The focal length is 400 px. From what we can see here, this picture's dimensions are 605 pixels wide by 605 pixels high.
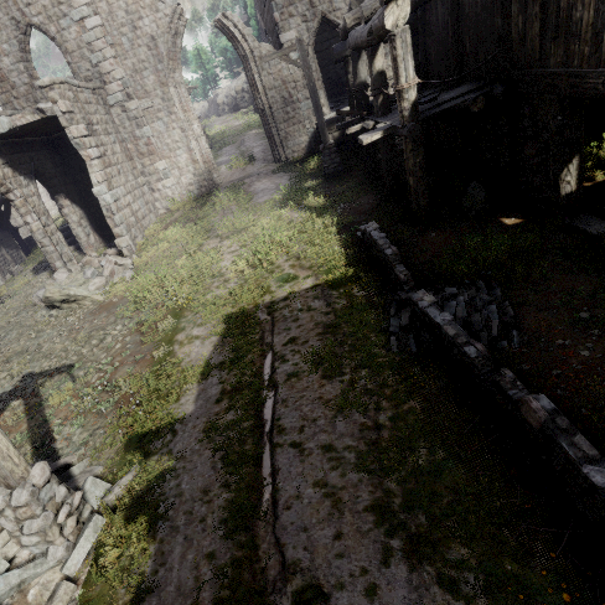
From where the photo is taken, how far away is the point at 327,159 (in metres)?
15.3

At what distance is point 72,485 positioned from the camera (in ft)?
18.9

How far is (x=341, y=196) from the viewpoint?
13.2 meters

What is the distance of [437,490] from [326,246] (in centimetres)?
711

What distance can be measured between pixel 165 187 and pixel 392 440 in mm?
17804

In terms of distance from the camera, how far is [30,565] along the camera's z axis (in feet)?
15.0

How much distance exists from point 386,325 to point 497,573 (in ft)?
12.7

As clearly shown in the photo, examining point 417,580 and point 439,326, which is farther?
point 439,326

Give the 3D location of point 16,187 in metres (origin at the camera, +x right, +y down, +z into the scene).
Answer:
(-10.90, -4.38, 14.09)

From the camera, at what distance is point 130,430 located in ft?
22.3

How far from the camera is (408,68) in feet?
27.4

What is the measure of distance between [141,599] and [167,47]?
1988cm

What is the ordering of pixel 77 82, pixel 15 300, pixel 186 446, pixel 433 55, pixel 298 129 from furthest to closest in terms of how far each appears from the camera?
pixel 298 129 → pixel 15 300 → pixel 77 82 → pixel 433 55 → pixel 186 446

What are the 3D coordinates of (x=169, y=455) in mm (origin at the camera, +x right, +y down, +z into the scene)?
(-2029, 2312, 5862)

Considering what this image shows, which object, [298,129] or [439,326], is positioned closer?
[439,326]

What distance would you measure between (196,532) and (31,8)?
835 inches

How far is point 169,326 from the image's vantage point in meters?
9.36

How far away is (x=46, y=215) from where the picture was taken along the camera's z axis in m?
15.4

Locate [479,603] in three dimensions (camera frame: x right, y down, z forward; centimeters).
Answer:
(147, 253, 354)

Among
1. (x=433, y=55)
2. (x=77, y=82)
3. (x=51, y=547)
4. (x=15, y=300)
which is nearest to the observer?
(x=51, y=547)

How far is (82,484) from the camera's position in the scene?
577cm

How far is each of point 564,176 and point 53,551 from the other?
10.2 m

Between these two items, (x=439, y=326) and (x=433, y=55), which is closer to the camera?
(x=439, y=326)
